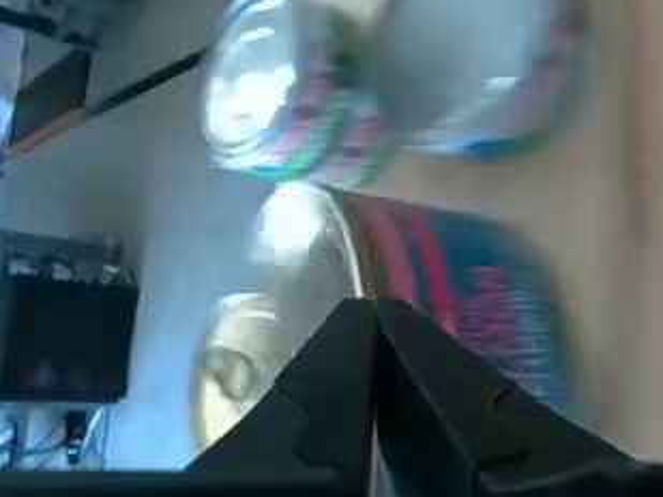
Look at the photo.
range to the point at (84, 279) - 2.76 meters
the point at (202, 245) to the point at (177, 348) dist - 0.38 meters
estimated 3D distance, the point at (166, 58) to the point at (84, 279) - 1.00 meters
the point at (41, 408) depth estimate - 2.59 meters
